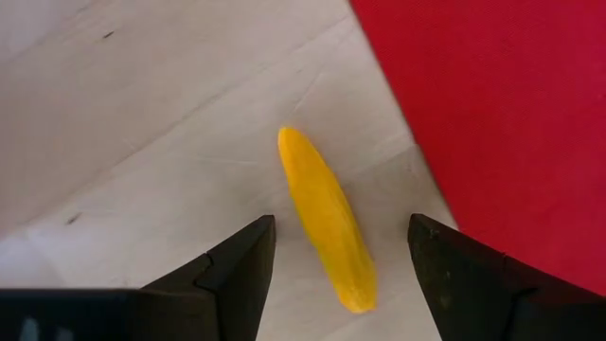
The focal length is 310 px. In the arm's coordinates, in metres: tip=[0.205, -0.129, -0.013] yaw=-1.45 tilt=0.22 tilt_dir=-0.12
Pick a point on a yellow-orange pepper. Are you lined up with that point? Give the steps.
Yellow-orange pepper: at (324, 217)
Going straight down, the gripper lands at: (334, 227)
Offset right in the image: about -0.005 m
Offset up in the image: about 0.007 m
Image right, in the arm's axes = (cos(yaw), sin(yaw)) = (cos(-1.45), sin(-1.45)) = (0.121, -0.993)
Image up, in the arm's axes = (-sin(yaw), cos(yaw)) = (0.993, 0.121)
Move = offset right * image right + offset up * image up = -0.005 * (0.121, -0.993) + 0.007 * (0.993, 0.121) = (0.006, 0.006) m
Goal = tip + move = (0.205, -0.129) + (0.006, 0.006) = (0.211, -0.123) m
Length of the move = sqrt(0.006^2 + 0.006^2) = 0.008 m
Lined up (within 0.02 m)? 0.008 < 0.02, so yes
